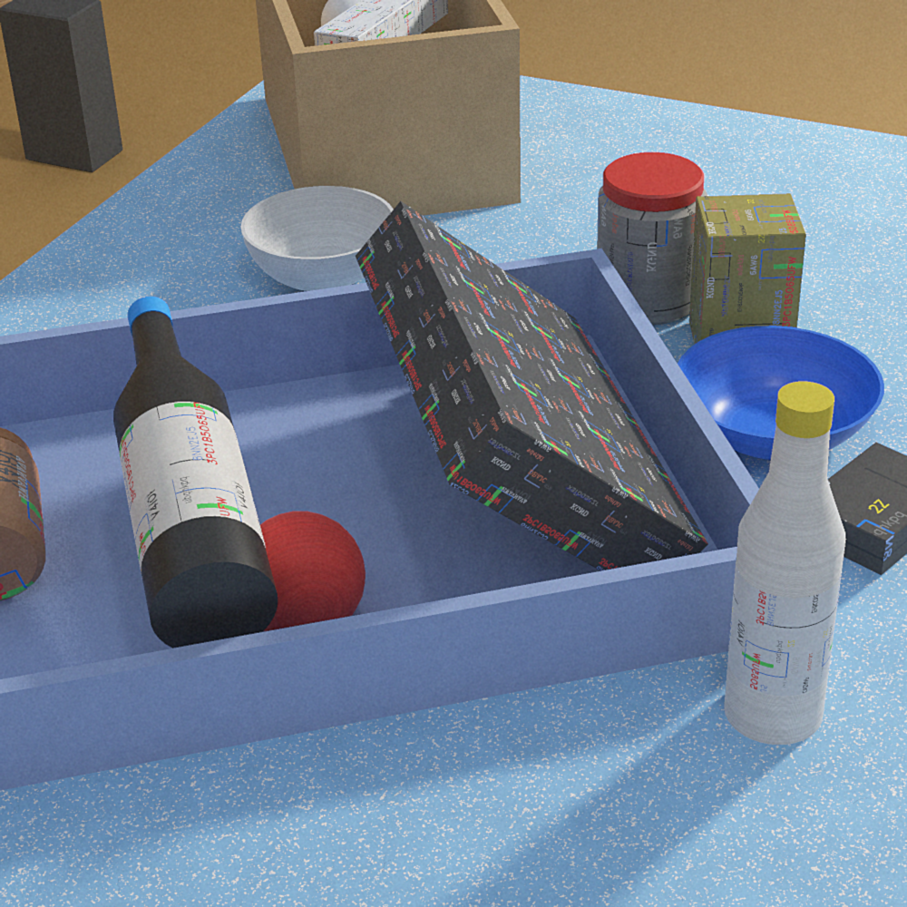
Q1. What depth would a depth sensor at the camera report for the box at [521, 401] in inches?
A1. That's 43.6 in.

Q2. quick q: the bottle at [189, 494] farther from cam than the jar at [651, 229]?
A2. no

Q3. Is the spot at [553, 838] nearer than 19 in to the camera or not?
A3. no

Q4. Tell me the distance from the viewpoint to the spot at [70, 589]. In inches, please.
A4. 47.0 in from the camera.

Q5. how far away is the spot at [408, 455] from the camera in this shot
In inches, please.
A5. I'd estimate 51.6 in.

